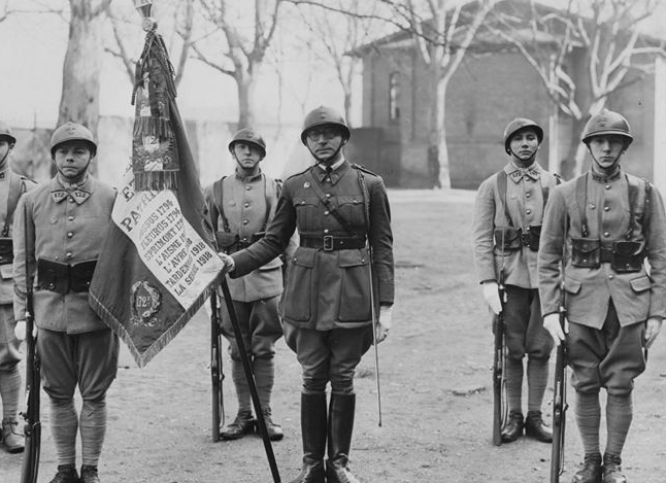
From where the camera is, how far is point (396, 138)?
46.2m

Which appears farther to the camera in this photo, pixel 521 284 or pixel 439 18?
pixel 439 18

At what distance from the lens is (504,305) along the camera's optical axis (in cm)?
750

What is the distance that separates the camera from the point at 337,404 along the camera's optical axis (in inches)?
246

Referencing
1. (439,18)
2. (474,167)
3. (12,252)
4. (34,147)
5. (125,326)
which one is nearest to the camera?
(125,326)

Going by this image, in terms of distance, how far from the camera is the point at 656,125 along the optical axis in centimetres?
4084

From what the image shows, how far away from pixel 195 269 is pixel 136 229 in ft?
1.31

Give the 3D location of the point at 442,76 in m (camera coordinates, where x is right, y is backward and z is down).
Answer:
(3.99, -38.34, -6.00)

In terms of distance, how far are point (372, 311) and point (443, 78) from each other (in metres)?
32.8

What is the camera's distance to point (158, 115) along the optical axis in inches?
236

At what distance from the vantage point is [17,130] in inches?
1021

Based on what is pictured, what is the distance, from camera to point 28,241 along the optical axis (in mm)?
6232

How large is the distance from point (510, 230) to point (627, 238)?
1392 millimetres

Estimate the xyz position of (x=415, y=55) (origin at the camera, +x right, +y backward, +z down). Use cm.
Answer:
(349, -4434, -784)

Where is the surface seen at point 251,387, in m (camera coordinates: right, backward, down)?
(-0.47, -6.11, 0.84)

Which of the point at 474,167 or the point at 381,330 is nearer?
the point at 381,330

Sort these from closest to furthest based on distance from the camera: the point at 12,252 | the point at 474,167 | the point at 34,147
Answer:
the point at 12,252, the point at 34,147, the point at 474,167

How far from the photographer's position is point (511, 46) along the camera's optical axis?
3403cm

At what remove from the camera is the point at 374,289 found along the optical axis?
6.32 m

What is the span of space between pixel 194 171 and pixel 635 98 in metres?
37.8

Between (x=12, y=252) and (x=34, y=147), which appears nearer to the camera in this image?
(x=12, y=252)

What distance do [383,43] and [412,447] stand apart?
37736mm

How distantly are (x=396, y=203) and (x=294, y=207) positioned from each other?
82.2ft
